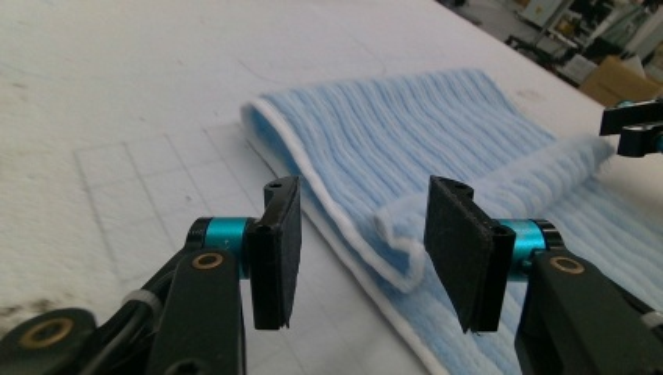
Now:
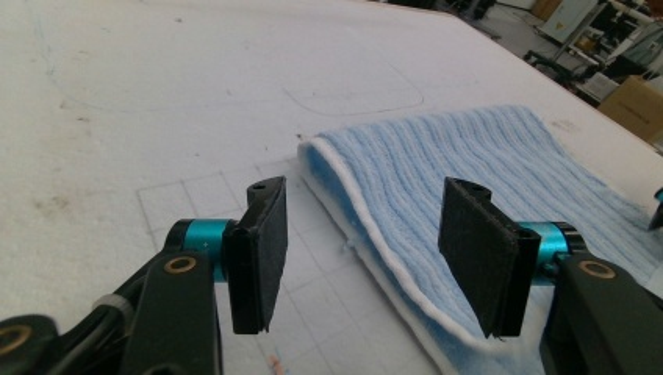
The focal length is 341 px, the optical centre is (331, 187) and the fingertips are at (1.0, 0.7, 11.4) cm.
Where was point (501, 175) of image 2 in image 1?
[452, 133]
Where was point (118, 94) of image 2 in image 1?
[58, 63]
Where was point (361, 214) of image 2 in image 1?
[303, 166]
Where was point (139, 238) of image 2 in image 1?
[74, 194]
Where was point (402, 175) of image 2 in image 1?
[349, 133]
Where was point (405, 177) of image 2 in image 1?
[353, 135]
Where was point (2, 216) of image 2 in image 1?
out of view
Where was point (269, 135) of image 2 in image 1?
[220, 101]
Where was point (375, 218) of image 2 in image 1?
[318, 171]
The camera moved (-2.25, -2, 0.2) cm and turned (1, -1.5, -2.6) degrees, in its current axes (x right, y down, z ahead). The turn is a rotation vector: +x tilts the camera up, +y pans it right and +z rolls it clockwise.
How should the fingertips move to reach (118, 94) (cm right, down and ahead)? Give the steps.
Same point in image 1: (58, 63)
Lens distortion: small
Without the rotation = (58, 63) rotated by (-1, 1.5, 2.6) degrees = (80, 60)
Shift in x = 80 - 118 = -38 px
Pixels from centre = 80 - 331 = -251 px
Depth = (focal length * move right - pixels from centre * move ahead) / shift = (341 * (-2.25) - (-251) * 0.2) / (-38) = (-767.25 - (-50.2)) / (-38) = -717.05 / (-38) = 18.9 cm
Right of the camera ≈ -12.0 cm
Down from the camera ≈ -5.2 cm
From the fingertips = (right, down, depth) - fingertips = (-12.0, -5.2, 18.9) - (1.0, 0.7, 11.4) = (-13.0, -5.9, 7.5) cm
Would the fingertips close on that exact spot? no
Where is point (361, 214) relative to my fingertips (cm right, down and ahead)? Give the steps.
Same point in image 1: (303, 166)
Lens distortion: small
Without the rotation = (303, 166) rotated by (-1, 1.5, 2.6) degrees = (313, 171)
Shift in x = 313 - 361 = -48 px
Pixels from centre = 313 - 331 = -18 px
Depth = (focal length * move right - pixels from centre * move ahead) / shift = (341 * (-2.25) - (-18) * 0.2) / (-48) = (-767.25 - (-3.6)) / (-48) = -763.65 / (-48) = 15.9 cm
Right of the camera = (x - centre x) * depth / focal length = (361 - 331) * 15.9 / 341 = 1.4 cm
Down from the camera = (y - centre y) * depth / focal length = (214 - 187) * 15.9 / 341 = 1.3 cm
From the fingertips = (right, down, depth) - fingertips = (1.4, 1.3, 15.9) - (1.0, 0.7, 11.4) = (0.4, 0.6, 4.5) cm
Would the fingertips close on that exact spot? no
